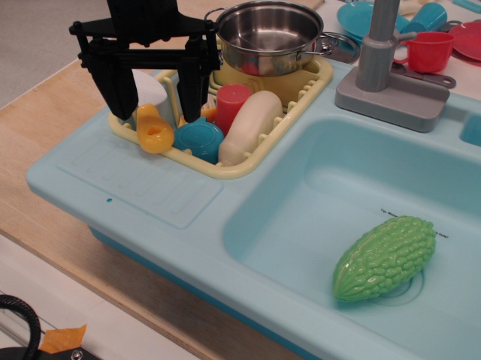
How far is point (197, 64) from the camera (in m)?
0.29
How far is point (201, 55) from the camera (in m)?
0.30
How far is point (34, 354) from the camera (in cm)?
26.7
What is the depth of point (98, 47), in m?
0.31
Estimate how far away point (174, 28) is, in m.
0.29
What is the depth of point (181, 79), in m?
0.30
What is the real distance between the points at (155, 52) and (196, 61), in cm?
3.5
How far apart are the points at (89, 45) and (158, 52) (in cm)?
5.0
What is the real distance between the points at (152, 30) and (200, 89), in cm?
4.7
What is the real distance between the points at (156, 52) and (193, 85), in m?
0.04
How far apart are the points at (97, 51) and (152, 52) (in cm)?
3.7
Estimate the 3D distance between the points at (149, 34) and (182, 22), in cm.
2.4
